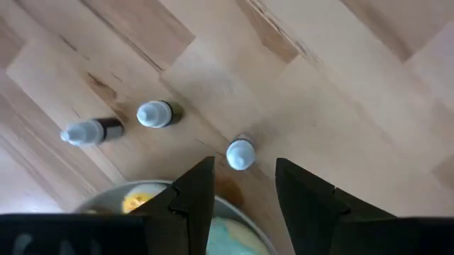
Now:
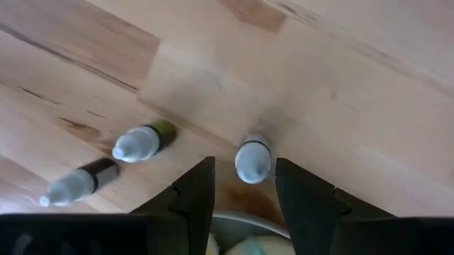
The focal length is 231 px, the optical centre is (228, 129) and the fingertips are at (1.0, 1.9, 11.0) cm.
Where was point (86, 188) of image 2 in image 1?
[97, 136]
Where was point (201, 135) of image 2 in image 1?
[202, 123]
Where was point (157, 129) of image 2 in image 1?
[172, 108]
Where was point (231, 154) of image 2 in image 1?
[221, 145]
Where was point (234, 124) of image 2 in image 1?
[232, 122]
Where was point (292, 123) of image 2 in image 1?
[277, 136]
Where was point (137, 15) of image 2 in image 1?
[183, 11]
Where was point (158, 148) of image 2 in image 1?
[167, 123]
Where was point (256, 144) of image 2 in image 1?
[246, 142]
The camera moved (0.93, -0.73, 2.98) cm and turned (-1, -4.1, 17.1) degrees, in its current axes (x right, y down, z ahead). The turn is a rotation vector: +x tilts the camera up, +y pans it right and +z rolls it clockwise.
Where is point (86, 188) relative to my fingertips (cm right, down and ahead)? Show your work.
Match in image 1: (97, 136)
Lens distortion: small
Corrected for the turn = (97, 136) rotated by (1, 4.1, -17.1) degrees = (125, 166)
Parallax in x = 125 - 86 = 39 px
Pixels from centre = 125 - 228 = -103 px
Depth = (focal length * move right - pixels from centre * move ahead) / parallax = (231 * 0.93 - (-103) * 2.98) / 39 = (214.83 - (-306.94)) / 39 = 521.77 / 39 = 13.4 cm
Right of the camera ~ -8.4 cm
Down from the camera ~ 3.4 cm
From the fingertips = (right, down, depth) - fingertips = (-8.4, 3.4, 13.4) - (1.0, 1.9, 11.0) = (-9.4, 1.5, 2.4) cm
Between the fingers? no
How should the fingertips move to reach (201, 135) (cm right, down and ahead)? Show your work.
Match in image 1: (202, 123)
Lens distortion: small
Corrected for the turn = (202, 123) rotated by (1, 4.1, -17.1) degrees = (217, 124)
Parallax in x = 217 - 201 = 16 px
Pixels from centre = 217 - 228 = -11 px
Depth = (focal length * move right - pixels from centre * move ahead) / parallax = (231 * 0.93 - (-11) * 2.98) / 16 = (214.83 - (-32.78)) / 16 = 247.61 / 16 = 15.5 cm
Right of the camera = (x - centre x) * depth / focal length = (201 - 228) * 15.5 / 231 = -1.8 cm
Down from the camera = (y - centre y) * depth / focal length = (135 - 129) * 15.5 / 231 = 0.4 cm
From the fingertips = (right, down, depth) - fingertips = (-1.8, 0.4, 15.5) - (1.0, 1.9, 11.0) = (-2.8, -1.5, 4.5) cm
Between the fingers? no
